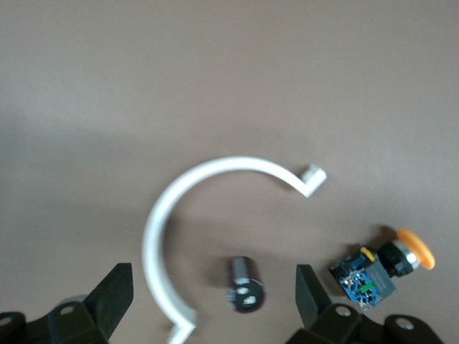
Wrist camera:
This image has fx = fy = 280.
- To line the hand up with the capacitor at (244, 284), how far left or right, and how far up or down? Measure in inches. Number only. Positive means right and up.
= (0.8, -0.9)
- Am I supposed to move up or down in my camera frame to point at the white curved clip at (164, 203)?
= up
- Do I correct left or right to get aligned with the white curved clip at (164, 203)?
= left
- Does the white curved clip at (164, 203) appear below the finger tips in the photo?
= no
